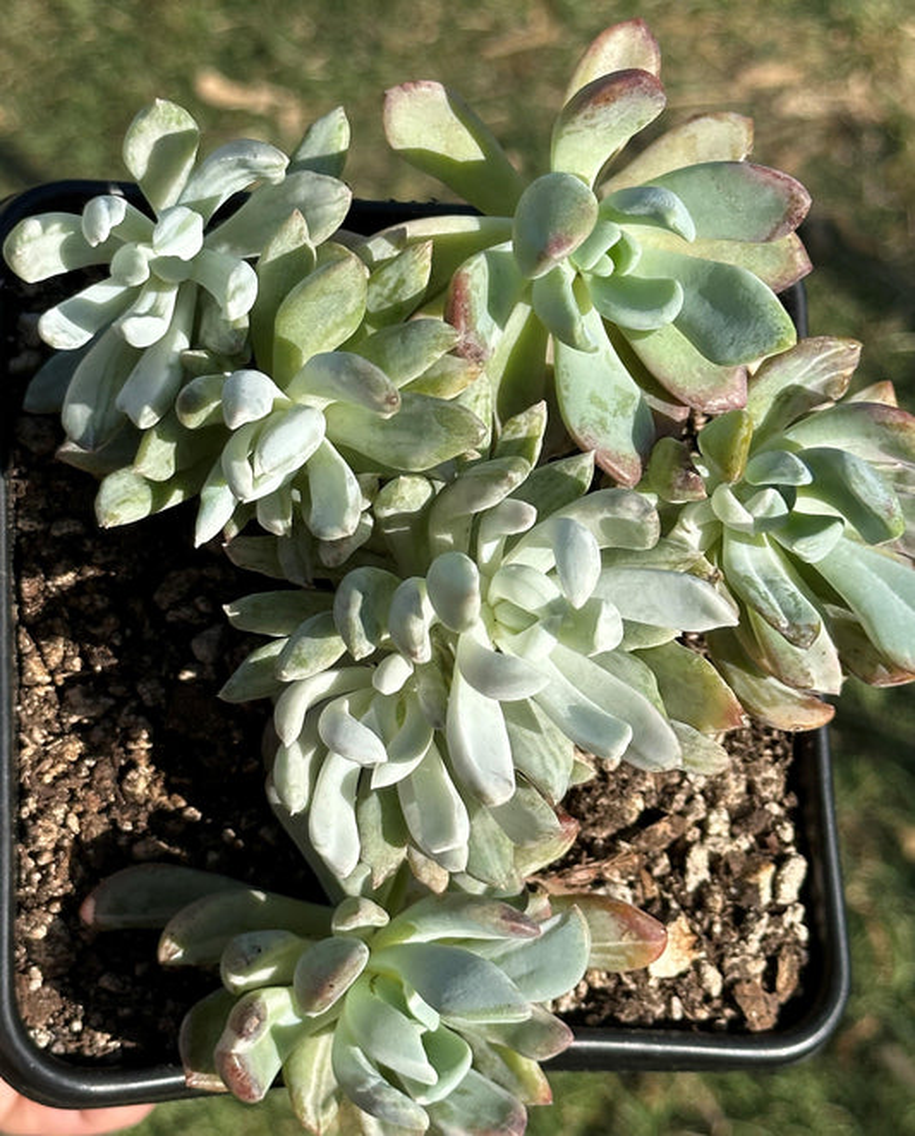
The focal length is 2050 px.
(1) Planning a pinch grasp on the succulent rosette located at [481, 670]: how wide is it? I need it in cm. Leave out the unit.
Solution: 5.2
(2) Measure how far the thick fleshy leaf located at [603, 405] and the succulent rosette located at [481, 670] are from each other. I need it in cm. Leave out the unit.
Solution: 3.9
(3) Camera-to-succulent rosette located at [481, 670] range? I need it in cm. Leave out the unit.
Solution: 21.9
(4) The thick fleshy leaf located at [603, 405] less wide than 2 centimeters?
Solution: Yes.
